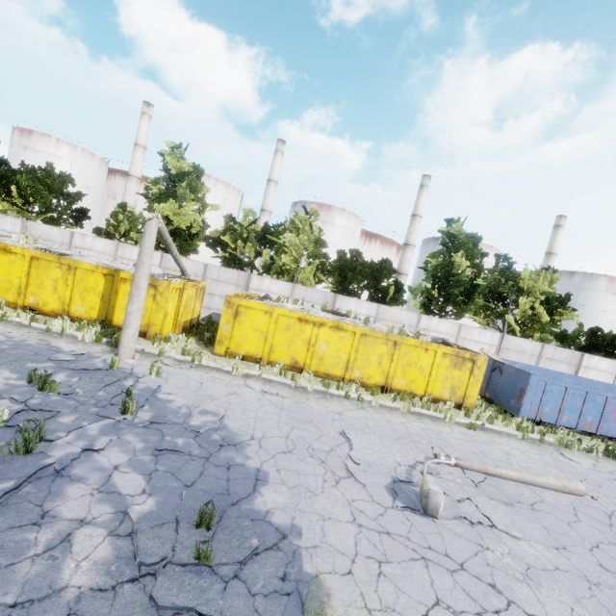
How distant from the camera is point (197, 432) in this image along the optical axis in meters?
6.93

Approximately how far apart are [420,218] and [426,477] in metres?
49.1

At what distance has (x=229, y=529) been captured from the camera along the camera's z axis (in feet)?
14.9

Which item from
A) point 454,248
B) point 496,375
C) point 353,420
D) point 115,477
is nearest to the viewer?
point 115,477

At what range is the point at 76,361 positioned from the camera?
9.21m

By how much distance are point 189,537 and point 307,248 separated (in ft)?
62.9

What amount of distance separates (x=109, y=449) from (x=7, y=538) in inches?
79.4

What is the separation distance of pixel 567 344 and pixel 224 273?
2993 centimetres

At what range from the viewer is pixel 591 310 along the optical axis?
171 feet

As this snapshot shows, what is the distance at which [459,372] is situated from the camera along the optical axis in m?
13.5

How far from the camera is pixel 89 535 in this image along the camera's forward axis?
3.98 m

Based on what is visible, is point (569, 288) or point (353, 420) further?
point (569, 288)

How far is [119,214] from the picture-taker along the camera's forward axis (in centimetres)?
3009

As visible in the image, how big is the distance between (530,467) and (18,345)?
52.7ft

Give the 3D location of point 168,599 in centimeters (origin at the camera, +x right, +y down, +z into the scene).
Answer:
(-153, 321, 340)

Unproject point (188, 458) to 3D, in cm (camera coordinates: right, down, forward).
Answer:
(-232, 292, 597)

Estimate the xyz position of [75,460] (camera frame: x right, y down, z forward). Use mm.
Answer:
(-3941, 2587, 5223)

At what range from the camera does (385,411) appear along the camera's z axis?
1126cm

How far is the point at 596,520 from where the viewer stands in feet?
23.8

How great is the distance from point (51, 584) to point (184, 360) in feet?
28.0

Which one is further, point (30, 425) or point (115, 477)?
point (30, 425)

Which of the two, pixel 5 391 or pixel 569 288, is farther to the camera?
pixel 569 288

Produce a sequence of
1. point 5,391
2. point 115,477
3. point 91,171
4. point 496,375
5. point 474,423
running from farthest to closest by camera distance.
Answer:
point 91,171
point 496,375
point 474,423
point 5,391
point 115,477
